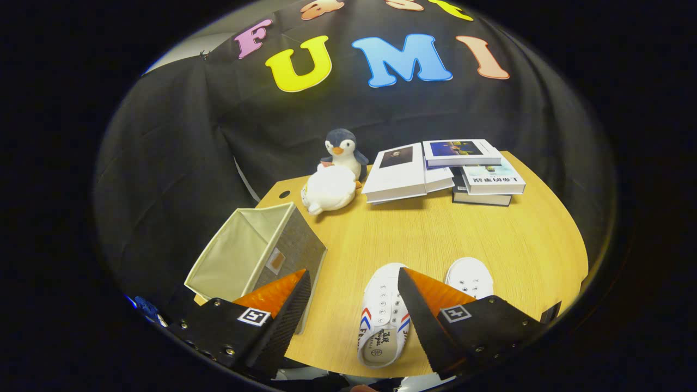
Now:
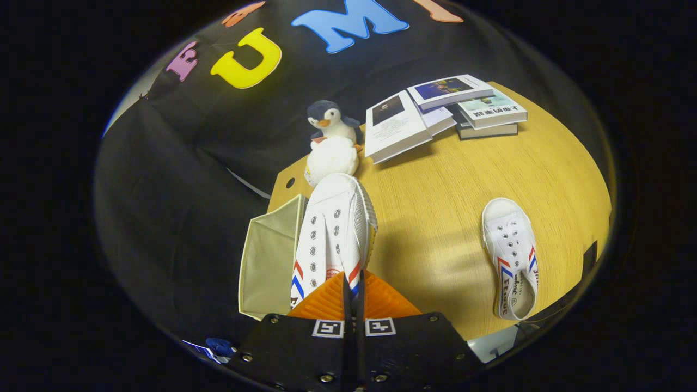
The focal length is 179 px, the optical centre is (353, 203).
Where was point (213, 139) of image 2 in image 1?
[236, 126]
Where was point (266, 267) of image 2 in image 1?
[228, 258]
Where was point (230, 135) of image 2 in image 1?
[252, 129]
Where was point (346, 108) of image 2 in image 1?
[362, 143]
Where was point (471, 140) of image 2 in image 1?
[462, 204]
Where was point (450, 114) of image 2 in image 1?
[451, 175]
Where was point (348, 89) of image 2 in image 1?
[372, 126]
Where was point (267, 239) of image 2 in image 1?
[243, 232]
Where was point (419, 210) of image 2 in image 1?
[390, 252]
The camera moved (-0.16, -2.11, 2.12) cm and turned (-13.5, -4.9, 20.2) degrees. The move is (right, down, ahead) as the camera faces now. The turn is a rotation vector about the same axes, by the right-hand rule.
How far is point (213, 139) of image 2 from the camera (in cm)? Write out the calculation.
In image 1: (236, 126)
Lens distortion: too large to triangulate
Depth by eye ≈ 69.5 cm
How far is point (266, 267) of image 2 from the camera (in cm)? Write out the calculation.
In image 1: (228, 258)
Lens distortion: too large to triangulate
Depth by eye ≈ 35.6 cm
